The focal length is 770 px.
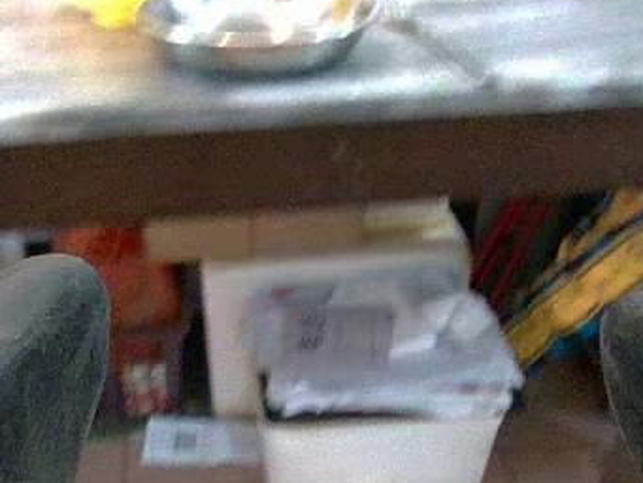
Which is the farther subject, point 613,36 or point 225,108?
point 613,36

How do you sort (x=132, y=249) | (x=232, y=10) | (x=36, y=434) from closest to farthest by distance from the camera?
(x=36, y=434)
(x=232, y=10)
(x=132, y=249)

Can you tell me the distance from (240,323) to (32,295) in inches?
38.89

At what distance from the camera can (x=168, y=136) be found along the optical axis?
1.511 feet

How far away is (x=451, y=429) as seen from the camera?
0.92 metres

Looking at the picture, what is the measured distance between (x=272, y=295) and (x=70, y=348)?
3.105 feet

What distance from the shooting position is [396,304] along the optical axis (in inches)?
39.53

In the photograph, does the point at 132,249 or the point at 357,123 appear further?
the point at 132,249

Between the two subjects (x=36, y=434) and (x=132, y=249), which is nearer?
(x=36, y=434)

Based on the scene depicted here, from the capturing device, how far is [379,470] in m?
0.95

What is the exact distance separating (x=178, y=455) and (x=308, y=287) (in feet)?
1.06

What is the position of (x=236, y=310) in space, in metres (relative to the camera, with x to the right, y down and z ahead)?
(-0.118, 0.095, 1.046)

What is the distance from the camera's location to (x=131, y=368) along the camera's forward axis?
1109 mm

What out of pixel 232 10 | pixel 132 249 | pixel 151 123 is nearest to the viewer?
pixel 151 123

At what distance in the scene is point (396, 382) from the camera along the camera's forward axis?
0.89 m

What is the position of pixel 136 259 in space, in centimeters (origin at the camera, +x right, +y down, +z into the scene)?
(-25.5, 2.4, 103.7)

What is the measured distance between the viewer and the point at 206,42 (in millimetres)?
434

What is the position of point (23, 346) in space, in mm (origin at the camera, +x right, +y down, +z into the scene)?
(-29, 10, 74)

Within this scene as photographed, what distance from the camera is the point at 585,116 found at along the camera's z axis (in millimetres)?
499

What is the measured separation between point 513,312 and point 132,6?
73.7cm

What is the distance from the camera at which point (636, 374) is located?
0.307 feet

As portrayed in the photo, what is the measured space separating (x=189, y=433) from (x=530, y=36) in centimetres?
81.3

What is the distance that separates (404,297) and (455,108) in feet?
1.89
